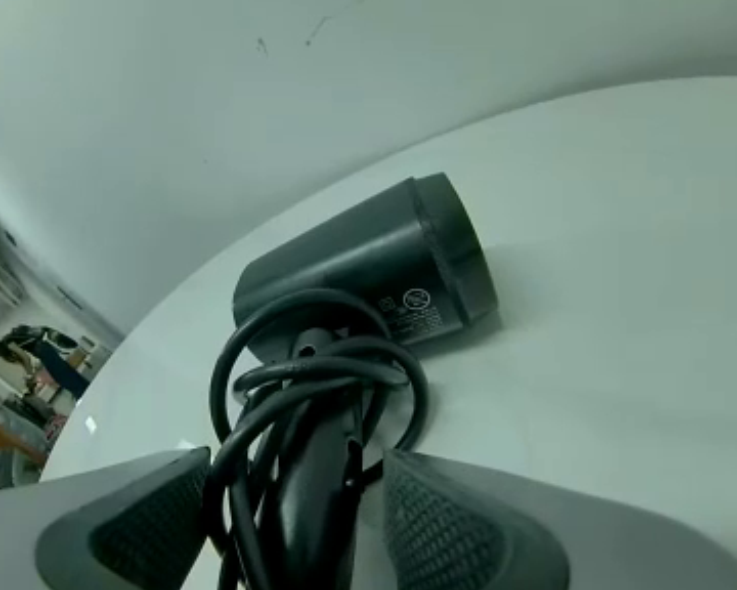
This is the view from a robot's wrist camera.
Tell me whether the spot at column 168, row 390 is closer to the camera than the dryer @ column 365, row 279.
no
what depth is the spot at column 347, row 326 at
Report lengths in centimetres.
Around 14.1 centimetres.
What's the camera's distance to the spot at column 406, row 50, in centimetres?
Roughly 30.1 centimetres.
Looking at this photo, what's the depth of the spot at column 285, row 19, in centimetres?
29.8 centimetres.
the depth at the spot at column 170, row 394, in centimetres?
Maybe 25.4 centimetres.
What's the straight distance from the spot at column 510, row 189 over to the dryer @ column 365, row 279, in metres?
Around 0.146 metres, point to point.
